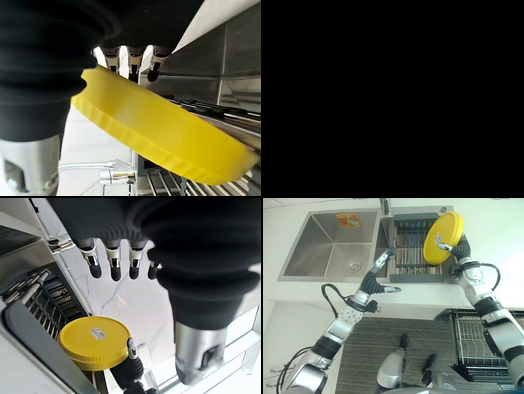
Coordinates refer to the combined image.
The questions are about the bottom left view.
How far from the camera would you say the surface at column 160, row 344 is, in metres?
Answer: 0.964
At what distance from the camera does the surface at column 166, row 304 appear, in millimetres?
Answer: 823
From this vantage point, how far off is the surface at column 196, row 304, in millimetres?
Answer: 61
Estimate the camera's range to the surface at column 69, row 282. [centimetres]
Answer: 41.7
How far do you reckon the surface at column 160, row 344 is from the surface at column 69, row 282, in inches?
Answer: 30.9
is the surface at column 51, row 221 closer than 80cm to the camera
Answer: yes
